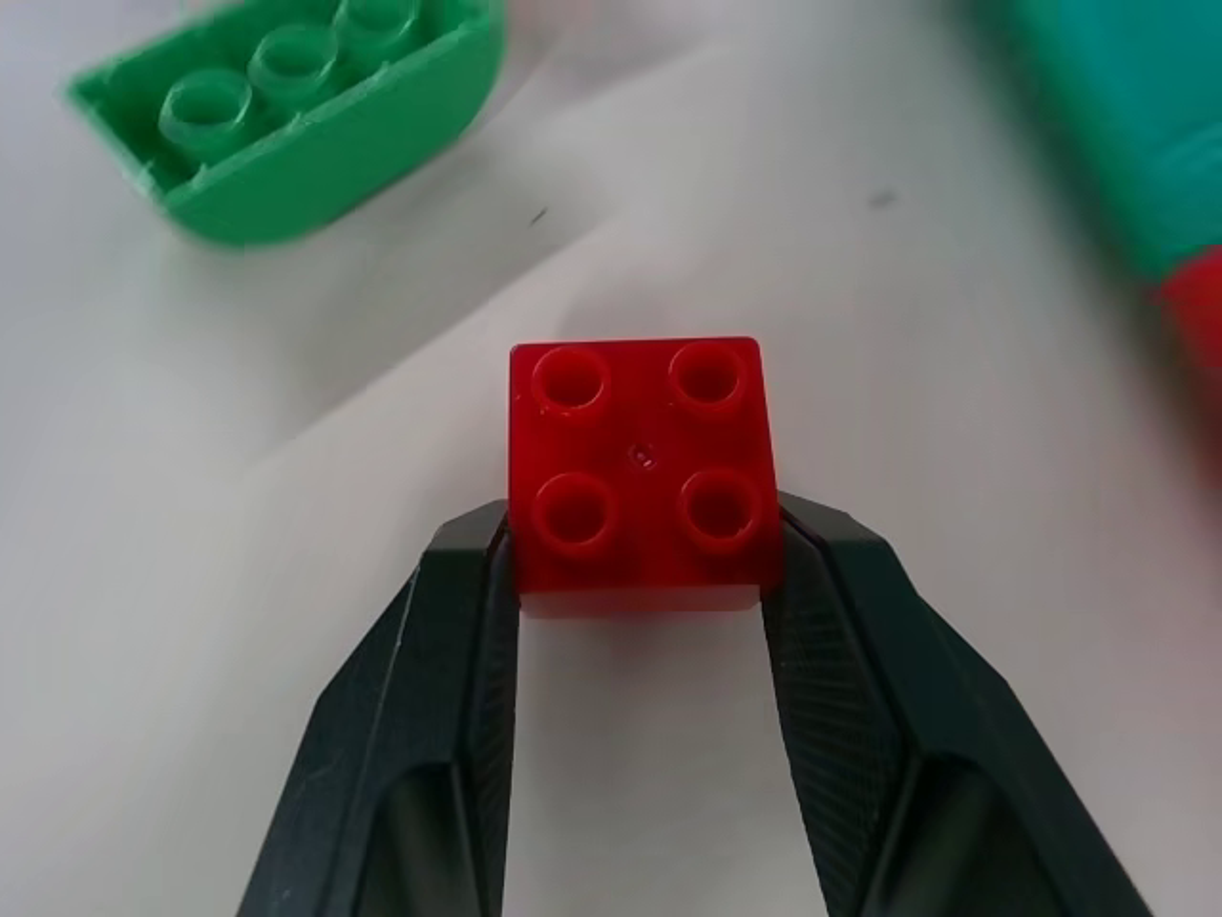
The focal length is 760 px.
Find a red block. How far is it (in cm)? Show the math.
Position in the image: (642, 478)
Edge pixels: (511, 468), (773, 462)
Span in the image = sqrt((773 - 511)^2 + (468 - 462)^2) = 262 px
Physical span: about 3.0 cm
Depth = focal length * physical span / span in the image = 760 * 3.0 / 262 = 8.7 cm
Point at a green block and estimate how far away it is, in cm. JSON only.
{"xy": [260, 119], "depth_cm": 11.6}
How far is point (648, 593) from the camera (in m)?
0.085
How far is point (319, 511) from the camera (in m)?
0.121
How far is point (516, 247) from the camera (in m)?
0.138
